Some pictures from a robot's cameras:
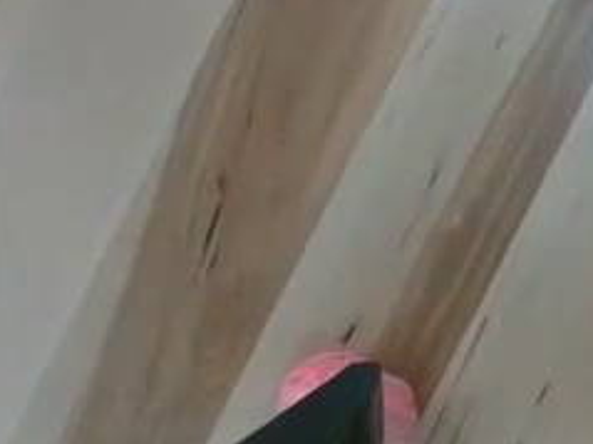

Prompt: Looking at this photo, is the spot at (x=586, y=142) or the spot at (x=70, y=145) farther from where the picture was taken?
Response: the spot at (x=70, y=145)

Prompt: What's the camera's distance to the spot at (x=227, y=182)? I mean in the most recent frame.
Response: 20.7 cm

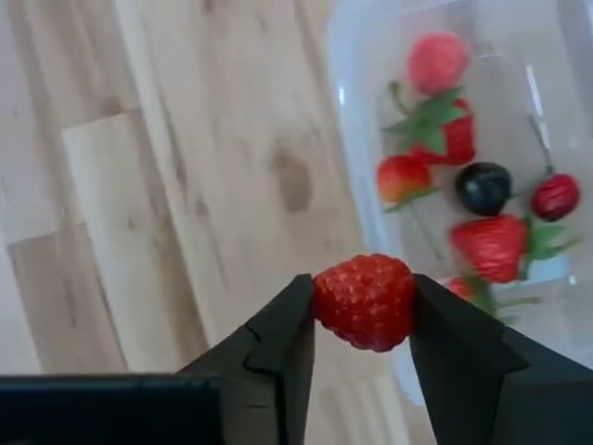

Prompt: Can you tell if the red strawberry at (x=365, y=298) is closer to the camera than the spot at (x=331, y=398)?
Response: yep

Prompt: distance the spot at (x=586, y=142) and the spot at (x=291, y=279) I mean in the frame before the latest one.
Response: 8.0 cm

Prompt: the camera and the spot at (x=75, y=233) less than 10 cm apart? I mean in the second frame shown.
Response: nope

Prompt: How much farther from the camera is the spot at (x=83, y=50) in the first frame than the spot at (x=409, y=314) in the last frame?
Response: 12.5 cm

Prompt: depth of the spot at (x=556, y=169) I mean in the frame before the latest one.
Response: 18.9 cm

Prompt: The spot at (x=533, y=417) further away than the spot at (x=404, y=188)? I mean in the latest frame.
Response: nope

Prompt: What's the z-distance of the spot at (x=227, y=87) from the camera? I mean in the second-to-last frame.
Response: 20.9 cm

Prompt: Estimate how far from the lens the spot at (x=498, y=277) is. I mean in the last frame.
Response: 18.0 cm

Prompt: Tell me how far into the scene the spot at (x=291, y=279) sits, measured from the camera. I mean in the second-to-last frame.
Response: 20.2 cm

